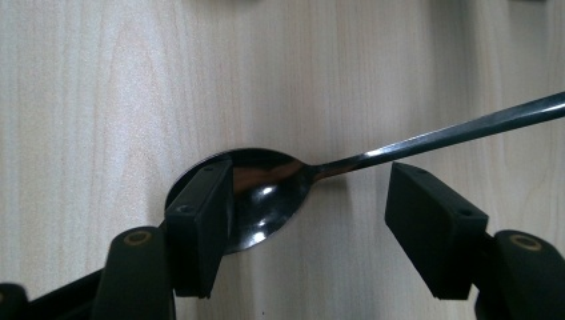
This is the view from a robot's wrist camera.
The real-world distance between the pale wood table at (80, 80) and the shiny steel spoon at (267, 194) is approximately 7.4 cm.
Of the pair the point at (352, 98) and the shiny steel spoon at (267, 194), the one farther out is the point at (352, 98).
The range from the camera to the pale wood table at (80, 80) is 9.8 cm.
